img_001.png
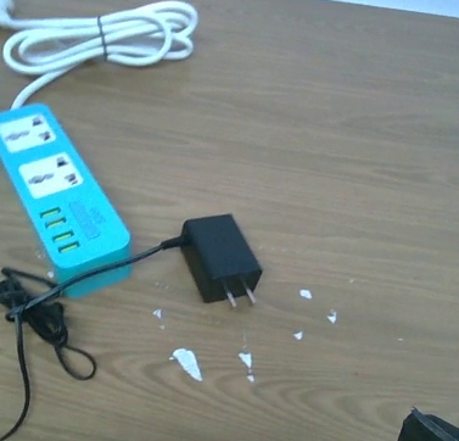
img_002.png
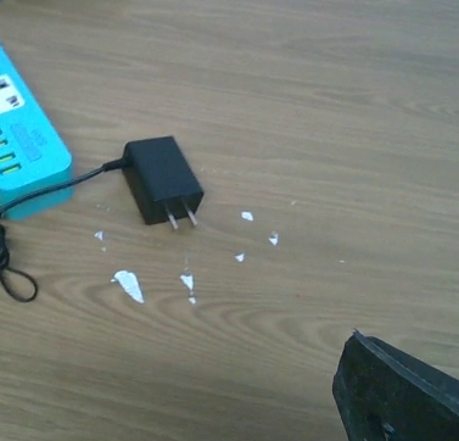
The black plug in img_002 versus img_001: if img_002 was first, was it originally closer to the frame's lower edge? no
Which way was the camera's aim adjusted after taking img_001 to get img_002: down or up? down
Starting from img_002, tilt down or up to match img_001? up
